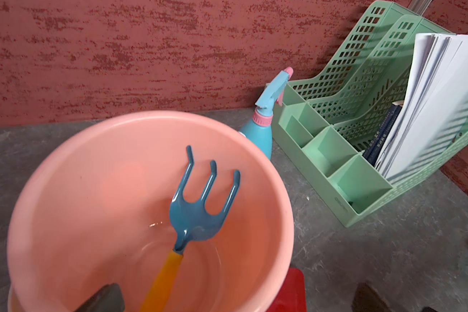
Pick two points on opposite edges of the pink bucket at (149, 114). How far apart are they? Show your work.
Real size ≈ 20.0 cm
Opposite edges: (7, 242), (293, 242)
Size in the image = 293 - 7 = 286 px
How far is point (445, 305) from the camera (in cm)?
40.2
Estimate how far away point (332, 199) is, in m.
0.472
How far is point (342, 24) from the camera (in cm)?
62.3
